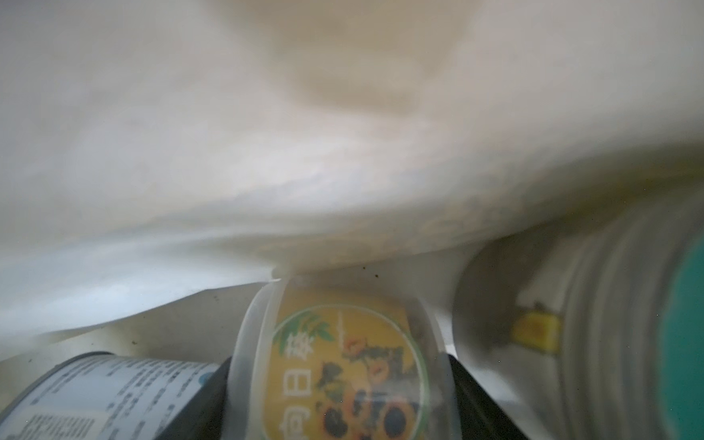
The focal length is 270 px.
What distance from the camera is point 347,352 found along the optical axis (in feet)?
0.240

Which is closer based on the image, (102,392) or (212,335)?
(102,392)

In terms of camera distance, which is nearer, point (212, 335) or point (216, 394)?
point (216, 394)

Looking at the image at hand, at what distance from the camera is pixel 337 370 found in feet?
0.232

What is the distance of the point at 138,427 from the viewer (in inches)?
3.05

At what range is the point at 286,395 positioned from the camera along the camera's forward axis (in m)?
0.067

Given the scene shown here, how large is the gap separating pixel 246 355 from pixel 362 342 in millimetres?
33

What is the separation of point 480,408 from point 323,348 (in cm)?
4.2

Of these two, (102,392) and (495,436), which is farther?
(102,392)

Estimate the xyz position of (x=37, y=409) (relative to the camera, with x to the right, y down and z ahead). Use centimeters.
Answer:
(-10.3, 5.8, 8.4)

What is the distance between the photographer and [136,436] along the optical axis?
0.076 metres

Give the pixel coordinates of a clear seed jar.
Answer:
[346,376]

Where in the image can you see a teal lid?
(629,329)

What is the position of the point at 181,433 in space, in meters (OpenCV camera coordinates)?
(-0.039, 0.046, 0.060)

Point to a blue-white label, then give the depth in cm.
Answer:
[89,397], 8.6 cm

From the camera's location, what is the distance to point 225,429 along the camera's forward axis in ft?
0.231

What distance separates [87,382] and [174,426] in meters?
0.059

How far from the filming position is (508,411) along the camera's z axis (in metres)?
0.102

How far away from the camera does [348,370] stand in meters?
0.071

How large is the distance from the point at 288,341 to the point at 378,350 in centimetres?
2.5
